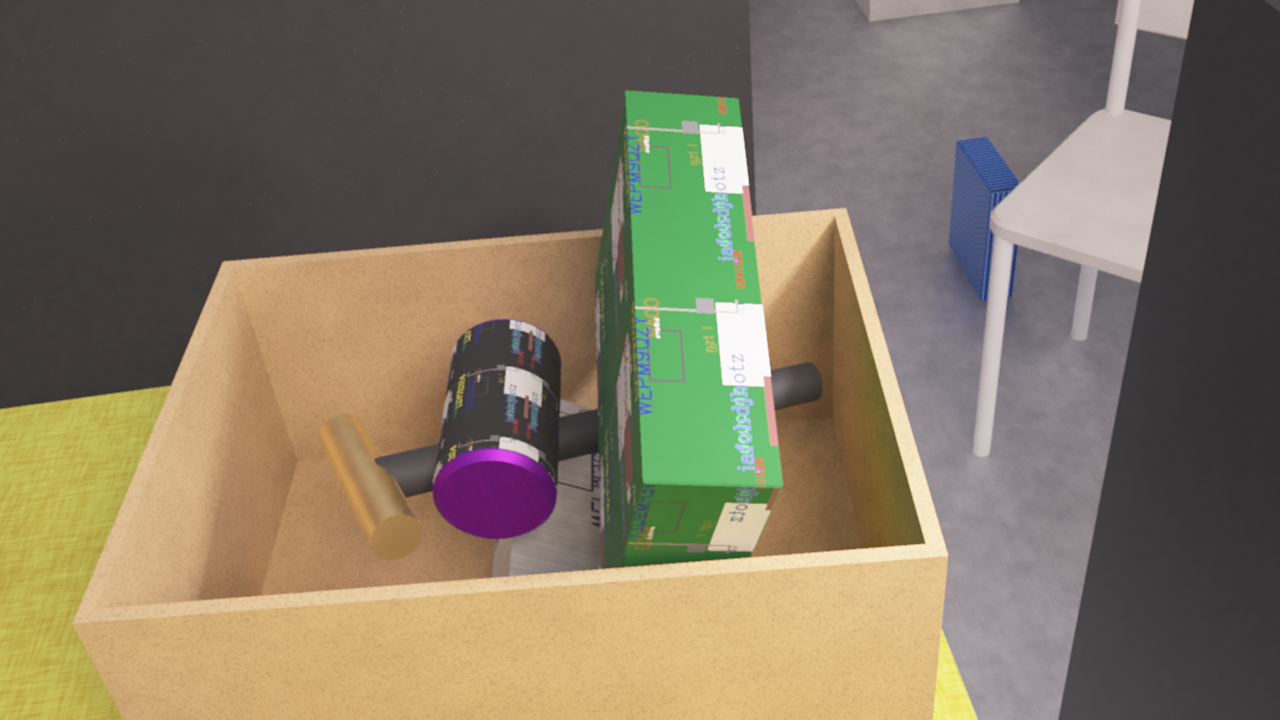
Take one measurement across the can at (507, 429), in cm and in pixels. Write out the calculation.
Actual span ~ 6.3 cm
Edges: (441, 424), (558, 433)
Span in pixels = sqrt((558 - 441)**2 + (433 - 424)**2) = 117 px
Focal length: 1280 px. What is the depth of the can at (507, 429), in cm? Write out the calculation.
Depth = focal length * actual span / span in pixels = 1280 * 6.3 / 117 = 68.9 cm
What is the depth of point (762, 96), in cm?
324.0
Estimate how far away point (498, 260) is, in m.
0.820
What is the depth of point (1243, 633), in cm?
98.3
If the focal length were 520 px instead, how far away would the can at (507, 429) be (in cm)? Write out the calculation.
Depth = focal length * actual span / span in pixels = 520 * 6.3 / 117 = 28.0 cm
